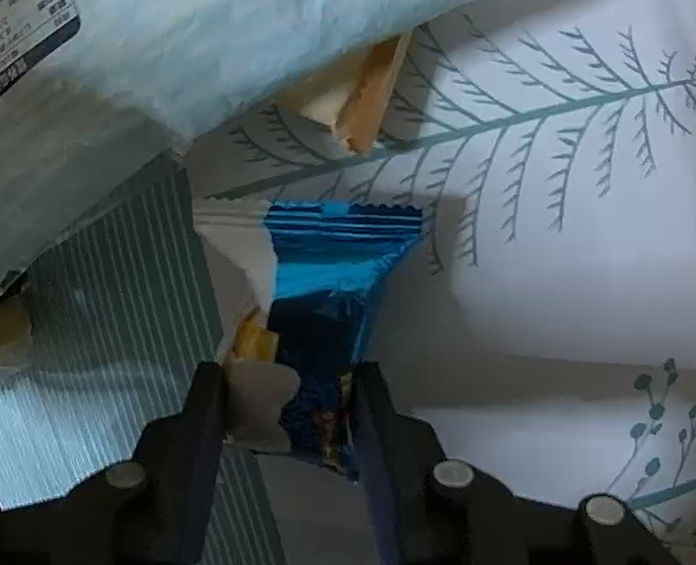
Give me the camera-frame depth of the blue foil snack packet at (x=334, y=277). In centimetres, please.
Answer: 10.6 centimetres
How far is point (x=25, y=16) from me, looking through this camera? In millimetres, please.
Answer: 80 millimetres
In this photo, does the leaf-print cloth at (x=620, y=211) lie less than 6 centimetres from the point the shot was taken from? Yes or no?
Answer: no
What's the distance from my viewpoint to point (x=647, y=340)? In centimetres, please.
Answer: 11.7 centimetres
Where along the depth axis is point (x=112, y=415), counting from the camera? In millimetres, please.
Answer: 157 millimetres
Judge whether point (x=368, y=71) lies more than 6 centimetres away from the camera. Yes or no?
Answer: yes
